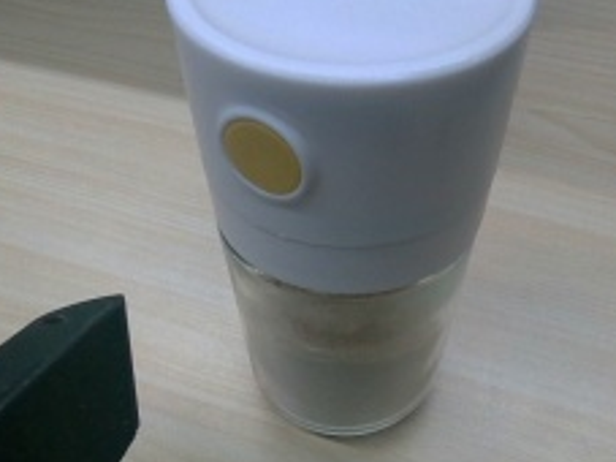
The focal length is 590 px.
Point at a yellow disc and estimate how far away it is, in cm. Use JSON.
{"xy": [261, 156], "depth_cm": 11.0}
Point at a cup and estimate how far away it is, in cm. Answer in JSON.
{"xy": [348, 50], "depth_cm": 10.0}
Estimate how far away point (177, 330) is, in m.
0.25
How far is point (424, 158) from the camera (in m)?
0.11
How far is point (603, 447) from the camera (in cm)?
22.0
